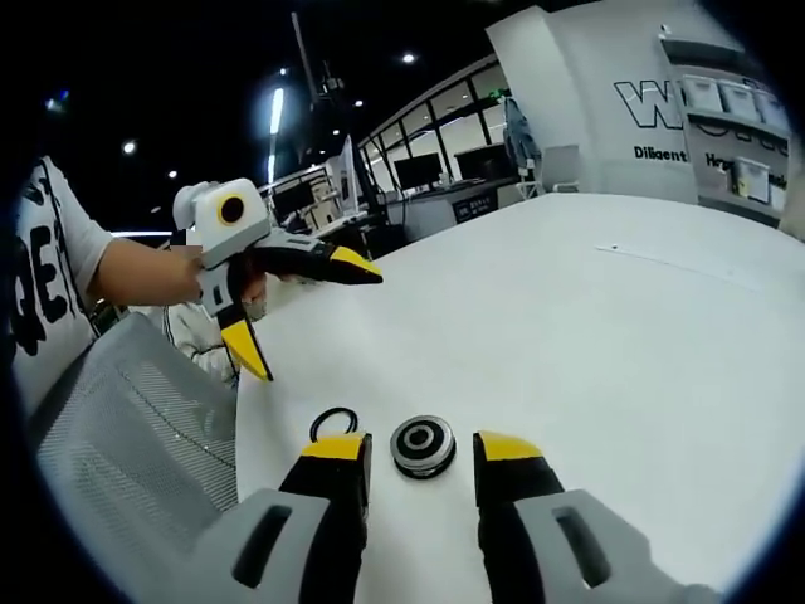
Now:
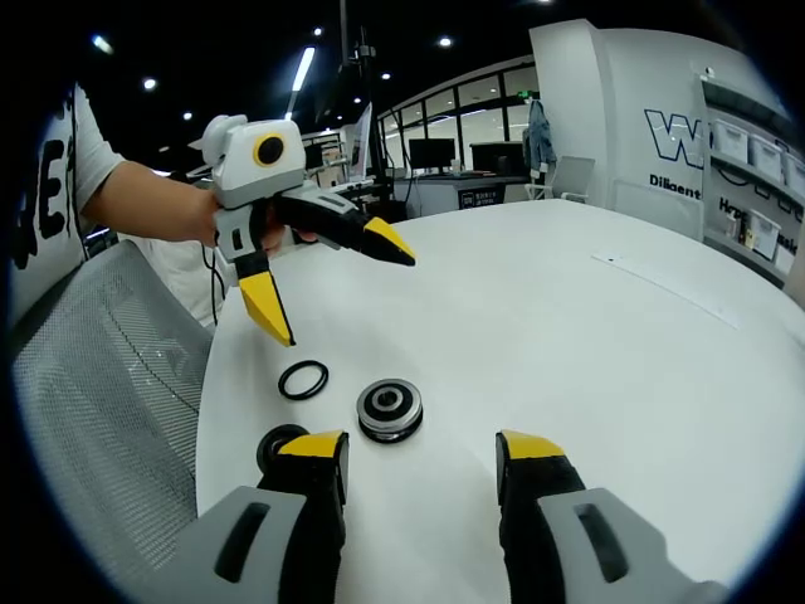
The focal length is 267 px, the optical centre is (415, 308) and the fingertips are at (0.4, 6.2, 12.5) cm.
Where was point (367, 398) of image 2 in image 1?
[399, 438]
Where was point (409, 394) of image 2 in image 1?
[439, 429]
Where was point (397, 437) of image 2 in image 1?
[432, 473]
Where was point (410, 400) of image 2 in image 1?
[441, 435]
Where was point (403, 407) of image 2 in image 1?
[435, 443]
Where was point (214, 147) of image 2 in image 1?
[184, 217]
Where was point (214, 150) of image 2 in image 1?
[185, 219]
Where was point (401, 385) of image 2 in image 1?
[431, 421]
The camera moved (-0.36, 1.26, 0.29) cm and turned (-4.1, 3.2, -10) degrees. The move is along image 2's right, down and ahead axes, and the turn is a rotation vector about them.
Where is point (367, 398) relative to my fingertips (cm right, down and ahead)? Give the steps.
Match in image 1: (399, 438)
Lens distortion: too large to triangulate
Estimated depth ≈ 16.7 cm
Right of the camera ≈ -3.1 cm
Down from the camera ≈ 5.9 cm
From the fingertips = (right, down, depth) - fingertips = (-3.1, 5.9, 16.7) - (0.4, 6.2, 12.5) = (-3.5, -0.3, 4.2) cm
If I closed now, would that point be between the fingertips? no
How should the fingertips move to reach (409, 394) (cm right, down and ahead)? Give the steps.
Match in image 1: (439, 429)
Lens distortion: too large to triangulate
Estimated depth ≈ 16.4 cm
Right of the camera ≈ -0.4 cm
Down from the camera ≈ 5.5 cm
From the fingertips = (right, down, depth) - fingertips = (-0.4, 5.5, 16.4) - (0.4, 6.2, 12.5) = (-0.8, -0.7, 3.9) cm
If I closed now, would that point be between the fingertips? no
